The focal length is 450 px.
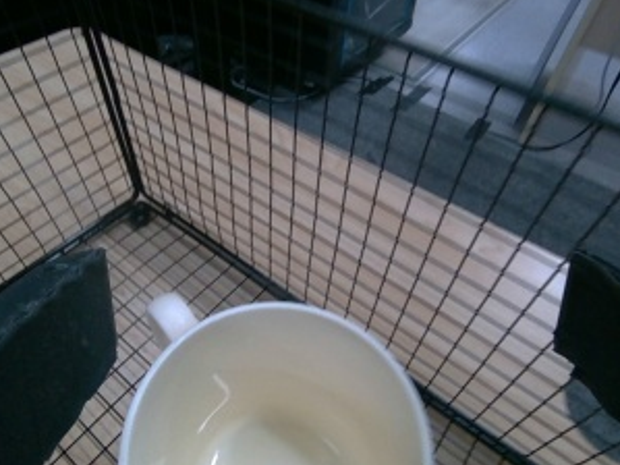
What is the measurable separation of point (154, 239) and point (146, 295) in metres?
0.042

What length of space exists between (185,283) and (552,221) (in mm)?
1113

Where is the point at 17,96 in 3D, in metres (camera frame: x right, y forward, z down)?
(-0.253, 0.380, -0.118)

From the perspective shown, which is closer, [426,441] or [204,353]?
[426,441]

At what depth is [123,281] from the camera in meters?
0.260

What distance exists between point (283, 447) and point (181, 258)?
0.426 feet

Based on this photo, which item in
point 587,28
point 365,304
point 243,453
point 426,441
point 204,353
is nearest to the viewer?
point 426,441

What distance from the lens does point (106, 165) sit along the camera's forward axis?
0.322m

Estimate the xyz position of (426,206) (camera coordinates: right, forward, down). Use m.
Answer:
(0.079, 0.312, -0.018)

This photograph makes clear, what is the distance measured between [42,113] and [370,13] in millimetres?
1438

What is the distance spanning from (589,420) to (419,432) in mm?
151

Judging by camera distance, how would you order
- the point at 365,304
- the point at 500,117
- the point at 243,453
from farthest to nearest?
the point at 500,117, the point at 365,304, the point at 243,453

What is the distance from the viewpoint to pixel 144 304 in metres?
0.250

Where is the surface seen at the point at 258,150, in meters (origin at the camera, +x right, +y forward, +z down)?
(-0.040, 0.348, -0.063)

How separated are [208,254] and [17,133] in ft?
0.673

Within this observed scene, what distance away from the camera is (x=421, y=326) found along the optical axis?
25.0cm

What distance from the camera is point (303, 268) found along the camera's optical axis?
0.885ft

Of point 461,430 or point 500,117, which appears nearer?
point 461,430

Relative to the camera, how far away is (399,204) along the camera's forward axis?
31.2 centimetres

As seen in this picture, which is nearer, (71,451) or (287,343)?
(287,343)

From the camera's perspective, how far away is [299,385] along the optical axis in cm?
17.8

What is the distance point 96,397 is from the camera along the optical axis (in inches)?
8.45

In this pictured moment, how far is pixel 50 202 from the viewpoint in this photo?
30.0cm
